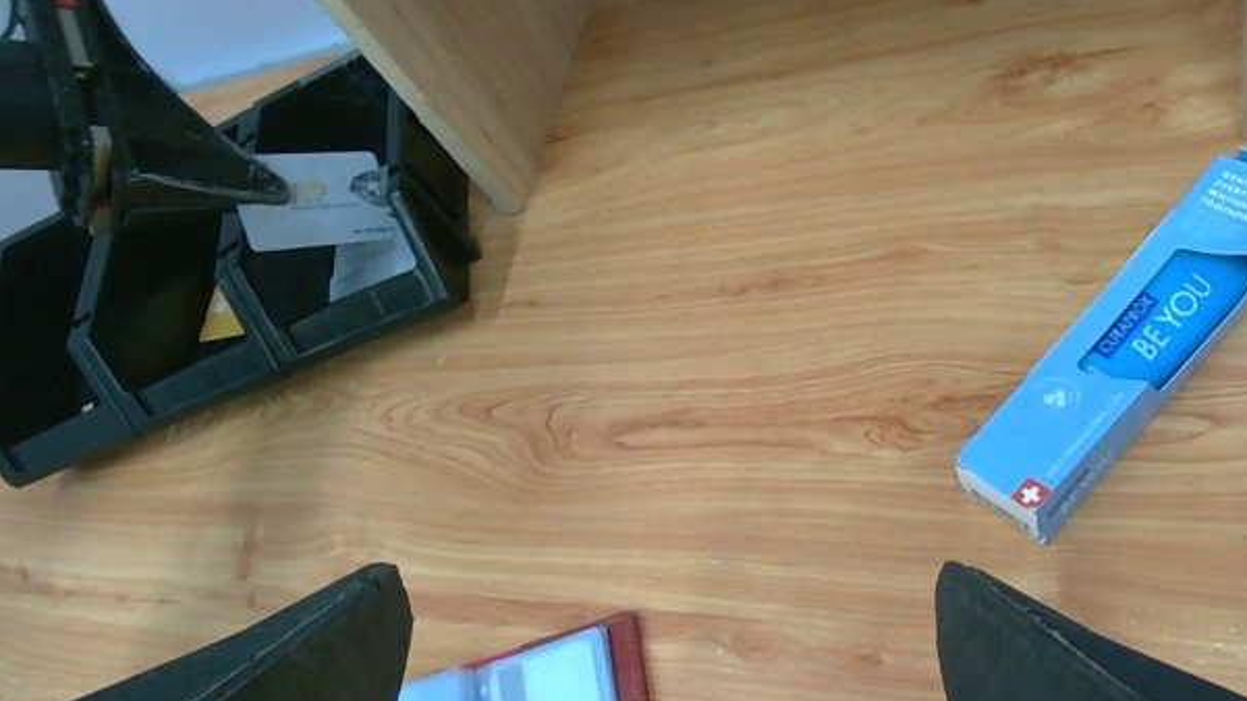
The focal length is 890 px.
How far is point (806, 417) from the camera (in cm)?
40.3
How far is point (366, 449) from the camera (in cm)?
51.1
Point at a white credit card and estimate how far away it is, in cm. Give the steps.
Location: (339, 210)
Endpoints: (311, 155), (320, 246)
Apparent span = √((320 − 311)² + (246 − 155)²) = 91 px
Real span ≈ 4.9 cm
Distance = focal length × real span / apparent span = 890 × 4.9 / 91 = 47.9 cm
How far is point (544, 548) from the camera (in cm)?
43.2
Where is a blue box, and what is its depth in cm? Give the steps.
Location: (1231, 233)
Endpoints: (1102, 292), (1192, 370)
Apparent span = √((1192 − 1102)² + (370 − 292)²) = 119 px
Real span ≈ 4.3 cm
Distance = focal length × real span / apparent span = 890 × 4.3 / 119 = 32.2 cm
